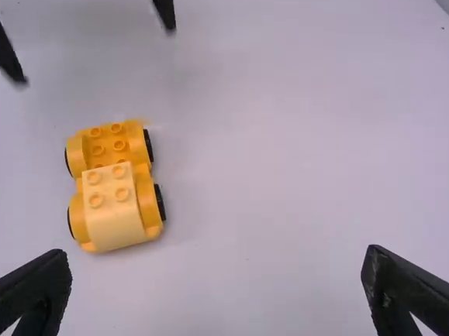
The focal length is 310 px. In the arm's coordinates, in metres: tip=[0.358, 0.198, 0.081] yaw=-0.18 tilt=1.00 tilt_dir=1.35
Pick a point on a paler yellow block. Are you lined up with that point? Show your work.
Paler yellow block: pixel (111, 205)
Where the gripper would land, going straight down: (206, 302)
Error right in the picture ≈ -0.060 m
Error up in the picture ≈ 0.051 m
Picture right, in the arm's axes = (cos(yaw), sin(yaw)) = (cos(-0.18), sin(-0.18)) = (0.984, -0.179)
Picture up, in the arm's axes = (-sin(yaw), cos(yaw)) = (0.179, 0.984)
Move = error right × picture right + error up × picture up = -0.060 × (0.984, -0.179) + 0.051 × (0.179, 0.984) = (-0.050, 0.061) m
Target = tip + move = (0.358, 0.198) + (-0.050, 0.061) = (0.308, 0.259) m
Distance to move = √((-0.050)² + 0.061²) = 0.079 m
Lined up (within 0.02 m)? 0.079 ≥ 0.02, so no
